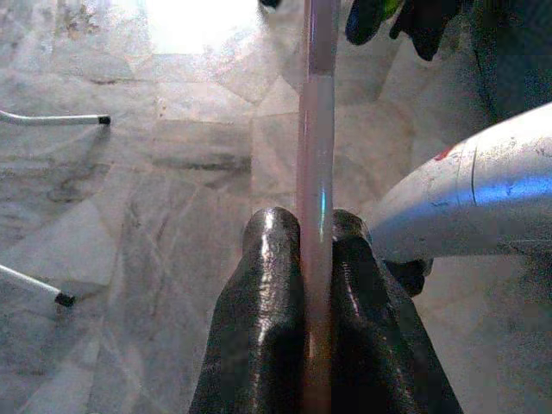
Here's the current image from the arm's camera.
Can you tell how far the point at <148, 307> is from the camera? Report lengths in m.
0.727 metres
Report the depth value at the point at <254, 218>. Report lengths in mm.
81 millimetres
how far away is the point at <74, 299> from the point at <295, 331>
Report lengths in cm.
81.8 centimetres
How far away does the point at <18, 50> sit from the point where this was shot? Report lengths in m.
1.054 metres
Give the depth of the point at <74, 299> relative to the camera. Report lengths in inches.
28.7 inches
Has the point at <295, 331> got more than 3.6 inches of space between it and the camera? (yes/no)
No
